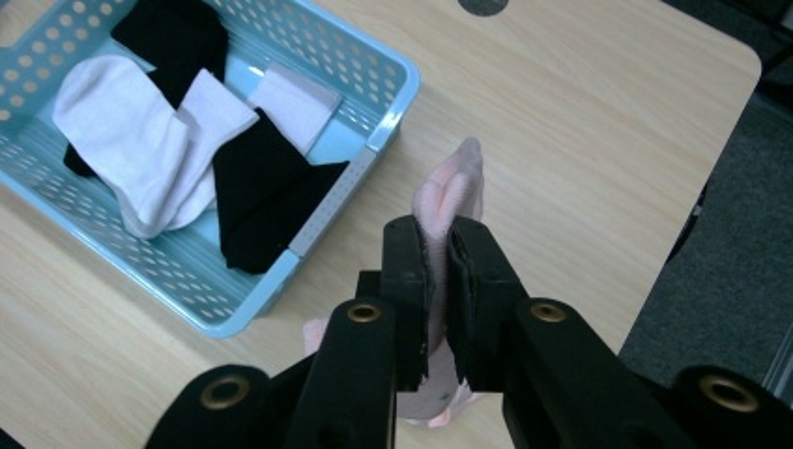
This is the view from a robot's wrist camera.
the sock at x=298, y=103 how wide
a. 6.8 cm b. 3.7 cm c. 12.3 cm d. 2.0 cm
a
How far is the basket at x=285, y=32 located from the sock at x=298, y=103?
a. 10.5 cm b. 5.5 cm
b
